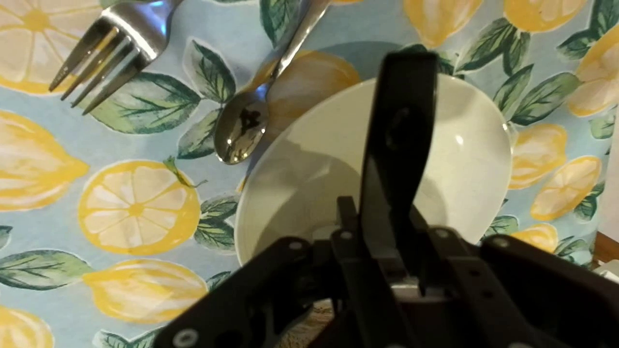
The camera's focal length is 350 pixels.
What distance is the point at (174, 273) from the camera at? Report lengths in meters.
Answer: Depth: 0.272 m.
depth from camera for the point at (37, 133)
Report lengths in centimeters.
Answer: Close to 19.2 cm.
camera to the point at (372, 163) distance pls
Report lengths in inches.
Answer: The point at (372, 163) sits about 4.5 in away.
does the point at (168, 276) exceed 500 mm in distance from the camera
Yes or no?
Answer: No.
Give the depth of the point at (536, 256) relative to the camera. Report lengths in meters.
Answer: Close to 0.112 m.
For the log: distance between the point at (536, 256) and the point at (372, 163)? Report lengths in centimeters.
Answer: Looks like 5.9 cm.
